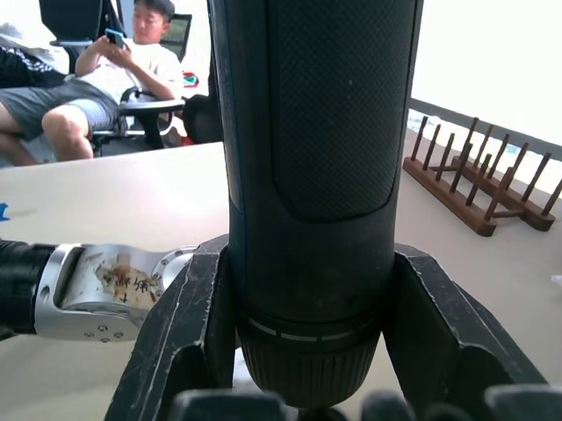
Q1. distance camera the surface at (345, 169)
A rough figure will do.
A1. 6 cm

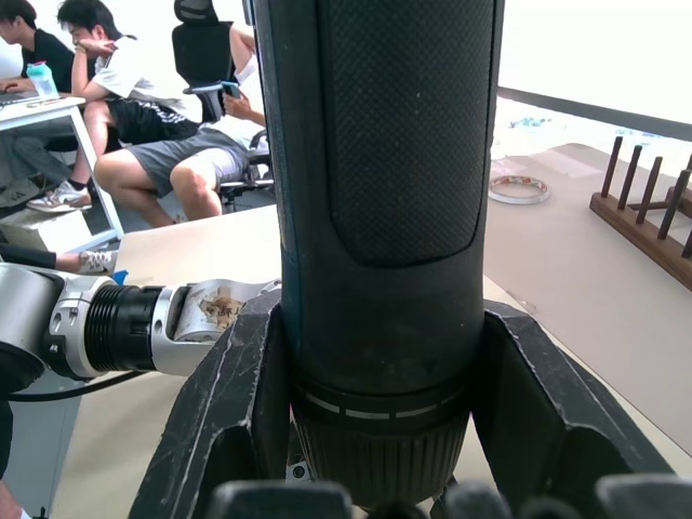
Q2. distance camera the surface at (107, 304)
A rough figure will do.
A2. 27 cm

